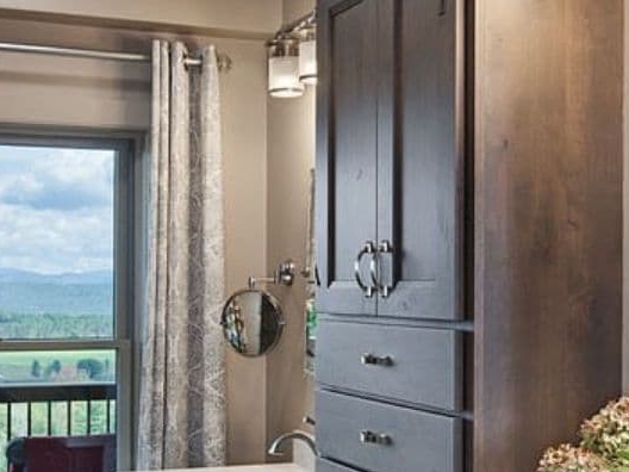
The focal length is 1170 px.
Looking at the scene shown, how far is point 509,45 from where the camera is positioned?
2153mm

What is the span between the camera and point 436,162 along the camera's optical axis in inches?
86.6

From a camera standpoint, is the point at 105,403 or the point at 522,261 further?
the point at 105,403

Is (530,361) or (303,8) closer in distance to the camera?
(530,361)

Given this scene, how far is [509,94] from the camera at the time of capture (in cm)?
214

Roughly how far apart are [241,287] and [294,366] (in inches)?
15.6

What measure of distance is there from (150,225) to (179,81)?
479 millimetres

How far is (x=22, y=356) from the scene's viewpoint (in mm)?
3897

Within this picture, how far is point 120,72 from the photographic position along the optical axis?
3901mm

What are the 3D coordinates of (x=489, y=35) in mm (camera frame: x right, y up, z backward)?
(317, 364, -2136)

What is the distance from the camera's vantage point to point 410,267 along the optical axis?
7.56 feet

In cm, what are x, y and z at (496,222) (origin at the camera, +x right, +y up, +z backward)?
(33, 2, -211)

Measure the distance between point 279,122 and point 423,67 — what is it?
1726 millimetres

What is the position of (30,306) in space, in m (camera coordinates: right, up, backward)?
(-0.95, -0.24, -3.91)

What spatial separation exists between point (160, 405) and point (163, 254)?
489mm

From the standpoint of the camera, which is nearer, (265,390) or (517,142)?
(517,142)

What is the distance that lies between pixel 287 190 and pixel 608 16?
1.74 m

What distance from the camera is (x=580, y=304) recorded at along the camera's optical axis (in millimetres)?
2205

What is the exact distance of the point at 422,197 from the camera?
7.40 feet

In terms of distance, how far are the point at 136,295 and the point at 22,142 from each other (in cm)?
64

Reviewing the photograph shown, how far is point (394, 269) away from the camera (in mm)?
2350
